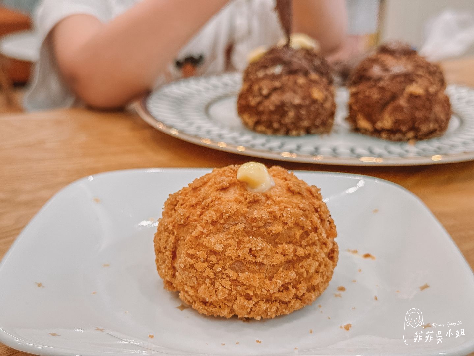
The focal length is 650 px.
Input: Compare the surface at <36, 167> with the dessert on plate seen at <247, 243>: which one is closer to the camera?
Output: the dessert on plate seen at <247, 243>
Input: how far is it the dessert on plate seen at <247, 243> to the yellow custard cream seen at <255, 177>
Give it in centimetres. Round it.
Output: 3 centimetres
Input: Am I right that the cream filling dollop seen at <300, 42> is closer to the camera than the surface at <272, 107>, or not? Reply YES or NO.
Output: NO
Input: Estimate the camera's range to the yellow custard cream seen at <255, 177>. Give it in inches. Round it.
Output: 11 inches
